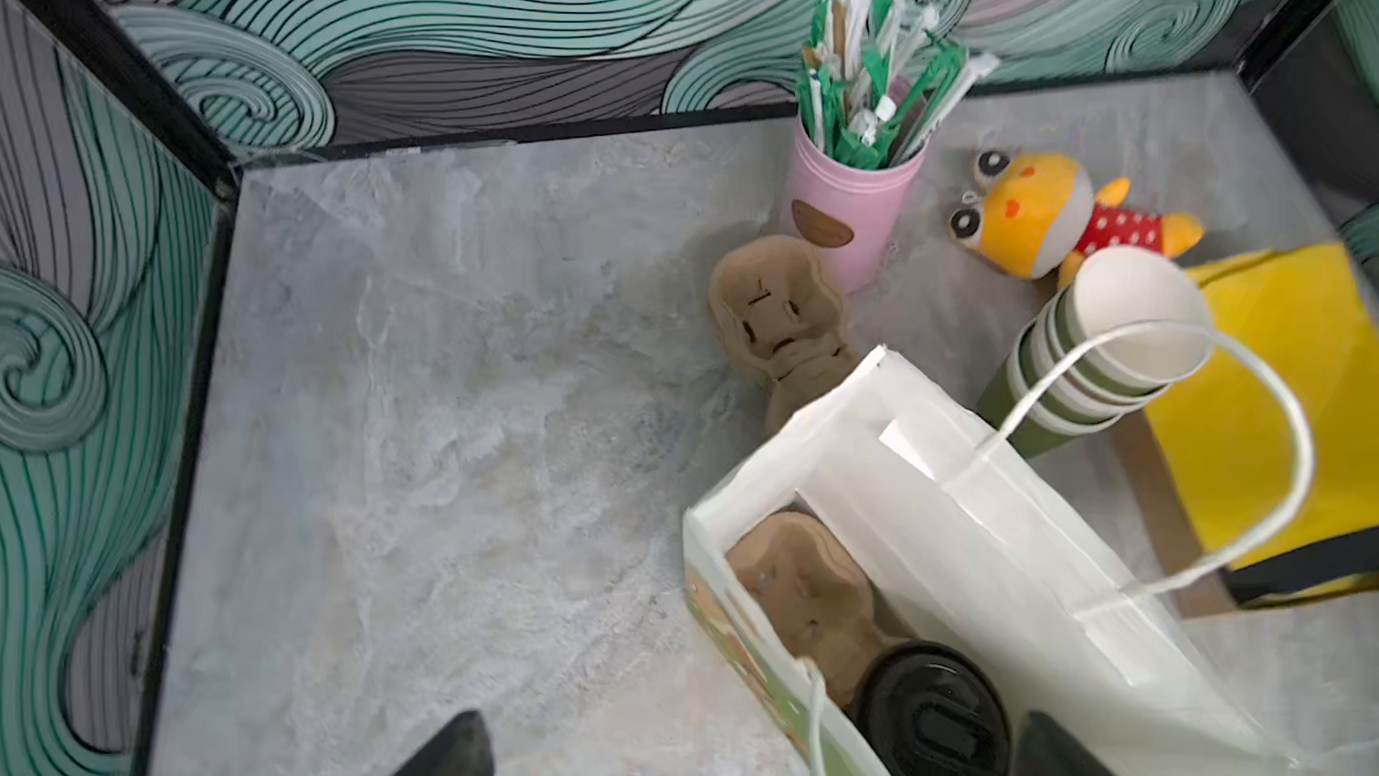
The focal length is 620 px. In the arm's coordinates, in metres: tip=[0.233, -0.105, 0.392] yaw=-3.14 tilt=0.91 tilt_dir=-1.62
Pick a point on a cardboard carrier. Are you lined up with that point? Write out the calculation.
Cardboard carrier: pixel (800, 588)
Going straight down, the gripper lands at: (710, 705)
Error right in the image: about 0.064 m
Error up in the image: about 0.073 m
Image right, in the arm's axes = (cos(yaw), sin(yaw)) = (cos(-3.14), sin(-3.14)) = (-1.000, -0.002)
Image up, in the arm's axes = (-sin(yaw), cos(yaw)) = (0.002, -1.000)
Move = error right * image right + error up * image up = 0.064 * (-1.000, -0.002) + 0.073 * (0.002, -1.000) = (-0.064, -0.073) m
Goal = tip + move = (0.233, -0.105) + (-0.064, -0.073) = (0.169, -0.178) m
Length of the move = sqrt((-0.064)^2 + (-0.073)^2) = 0.097 m
Lined up (within 0.02 m)? 0.097 >= 0.02, so no
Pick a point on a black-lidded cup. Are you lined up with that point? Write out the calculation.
Black-lidded cup: pixel (933, 731)
Going straight down, the gripper lands at: (710, 705)
Error right in the image: about 0.118 m
Error up in the image: about -0.012 m
Image right, in the arm's axes = (cos(yaw), sin(yaw)) = (cos(-3.14), sin(-3.14)) = (-1.000, -0.002)
Image up, in the arm's axes = (-sin(yaw), cos(yaw)) = (0.002, -1.000)
Move = error right * image right + error up * image up = 0.118 * (-1.000, -0.002) + (-0.012) * (0.002, -1.000) = (-0.118, 0.012) m
Goal = tip + move = (0.233, -0.105) + (-0.118, 0.012) = (0.115, -0.093) m
Length of the move = sqrt((-0.118)^2 + 0.012^2) = 0.119 m
Lined up (within 0.02 m)? 0.119 >= 0.02, so no
